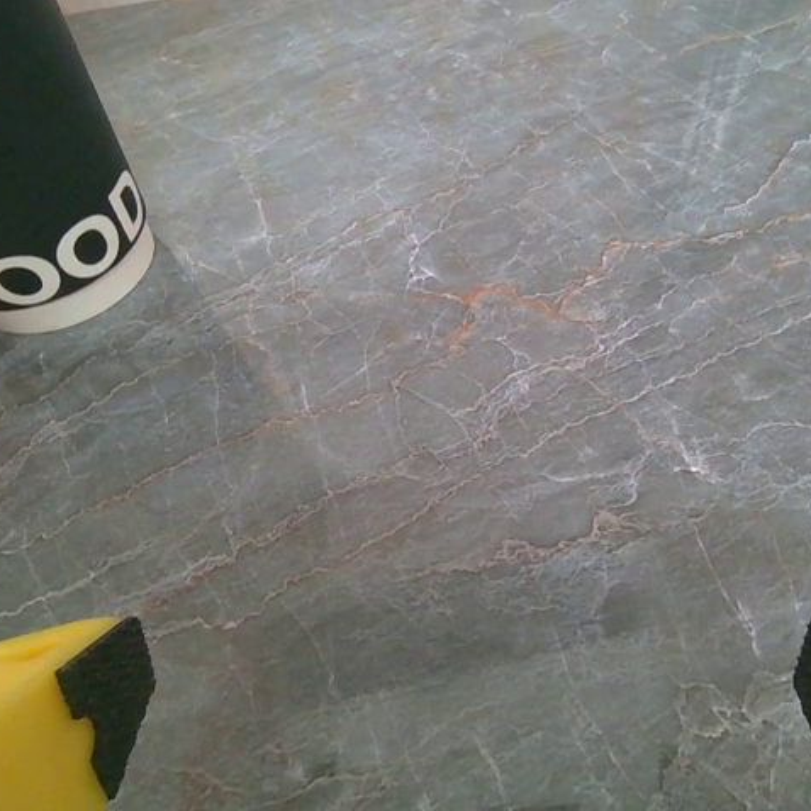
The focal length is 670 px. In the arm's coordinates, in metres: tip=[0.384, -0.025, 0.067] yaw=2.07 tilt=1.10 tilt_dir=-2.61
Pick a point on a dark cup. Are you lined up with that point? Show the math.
Dark cup: at (22, 167)
Going straight down, the gripper lands at: (493, 724)
Gap right in the picture ≈ -0.112 m
Gap up in the picture ≈ 0.118 m
Picture right, in the arm's axes = (cos(yaw), sin(yaw)) = (cos(2.07), sin(2.07)) = (-0.479, 0.878)
Picture up, in the arm's axes = (-sin(yaw), cos(yaw)) = (-0.878, -0.479)
Move = gap right * picture right + gap up * picture up = -0.112 * (-0.479, 0.878) + 0.118 * (-0.878, -0.479) = (-0.050, -0.155) m
Target = tip + move = (0.384, -0.025) + (-0.050, -0.155) = (0.334, -0.180) m
Distance to move = sqrt((-0.050)^2 + (-0.155)^2) = 0.163 m
Lined up (within 0.02 m)? 0.163 >= 0.02, so no
